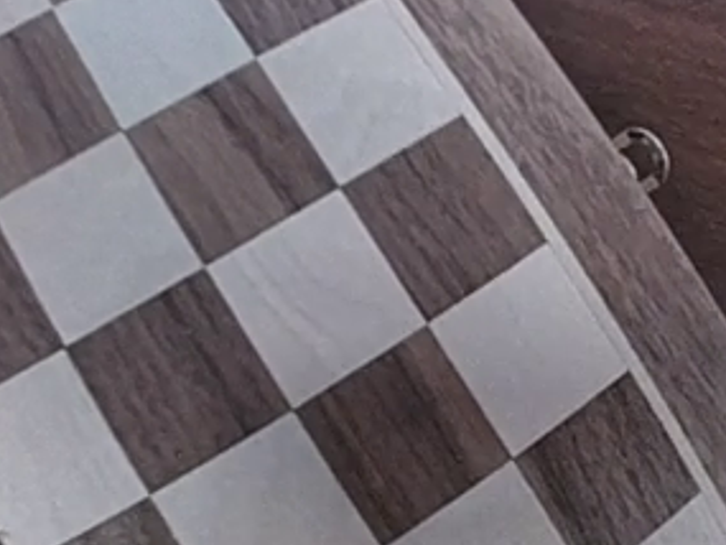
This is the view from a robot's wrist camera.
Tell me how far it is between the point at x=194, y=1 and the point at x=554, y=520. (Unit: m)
Approximately 0.124 metres.
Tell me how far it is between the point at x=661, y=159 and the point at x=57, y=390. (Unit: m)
Approximately 0.133 metres.
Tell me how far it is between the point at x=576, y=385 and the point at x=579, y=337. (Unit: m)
Approximately 0.009 metres.
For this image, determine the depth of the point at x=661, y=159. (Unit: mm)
It's roughly 182 millimetres from the lens.
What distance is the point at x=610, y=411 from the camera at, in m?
It's 0.165 metres away.
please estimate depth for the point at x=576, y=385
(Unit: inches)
Looks like 6.5 inches.
